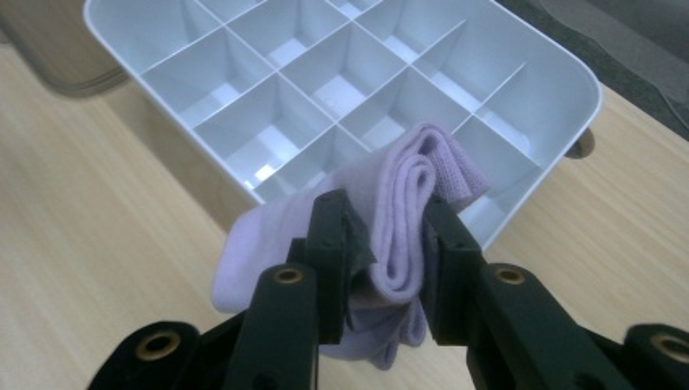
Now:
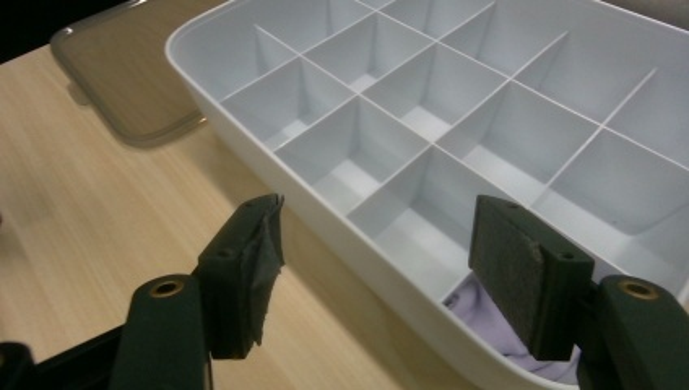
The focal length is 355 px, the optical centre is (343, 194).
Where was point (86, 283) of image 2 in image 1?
[30, 232]
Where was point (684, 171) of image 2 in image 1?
[521, 155]
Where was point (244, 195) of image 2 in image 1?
[174, 151]
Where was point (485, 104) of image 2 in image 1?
[386, 86]
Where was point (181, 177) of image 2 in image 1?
[114, 135]
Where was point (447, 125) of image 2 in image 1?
[360, 98]
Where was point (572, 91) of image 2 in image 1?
[469, 72]
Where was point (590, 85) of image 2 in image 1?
[482, 69]
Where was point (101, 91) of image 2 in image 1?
[18, 35]
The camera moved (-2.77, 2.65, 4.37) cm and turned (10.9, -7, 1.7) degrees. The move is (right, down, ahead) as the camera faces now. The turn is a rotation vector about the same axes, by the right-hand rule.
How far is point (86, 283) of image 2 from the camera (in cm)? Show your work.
In image 1: (30, 232)
Lens distortion: small
Without the rotation = (30, 232) rotated by (-10.9, 7, -1.7) degrees = (92, 304)
Shift in y = 304 − 283 = 21 px
Pixels from centre = 304 − 194 = 110 px
Depth = (focal length × move down − pixels from centre × move ahead) ÷ shift = (355 × 2.65 − 110 × 4.37) ÷ 21 = (940.75 − 480.7) ÷ 21 = 460.05 ÷ 21 = 21.9 cm
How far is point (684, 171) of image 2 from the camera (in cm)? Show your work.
In image 1: (521, 155)
Lens distortion: small
Without the rotation = (521, 155) rotated by (-10.9, 7, -1.7) degrees = (578, 216)
Shift in x = 578 − 684 = -106 px
Pixels from centre = 578 − 343 = 235 px
Depth = (focal length × move right − pixels from centre × move ahead) ÷ shift = (355 × (-2.77) − 235 × 4.37) ÷ (-106) = (-983.35 − 1026.95) ÷ (-106) = -2010.3 ÷ (-106) = 19.0 cm
